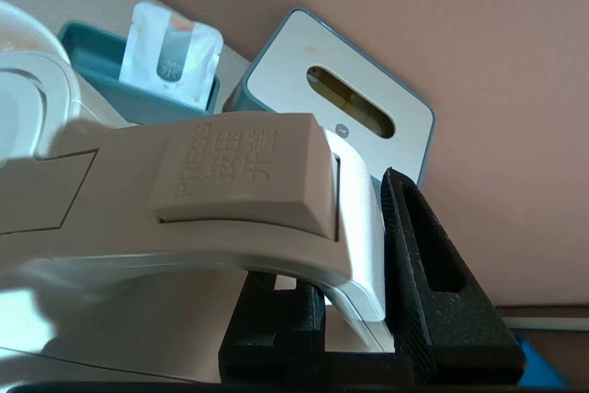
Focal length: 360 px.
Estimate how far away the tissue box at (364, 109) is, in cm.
31.1
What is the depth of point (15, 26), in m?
0.215
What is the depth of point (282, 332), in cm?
7.6
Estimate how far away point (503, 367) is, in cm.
6.6
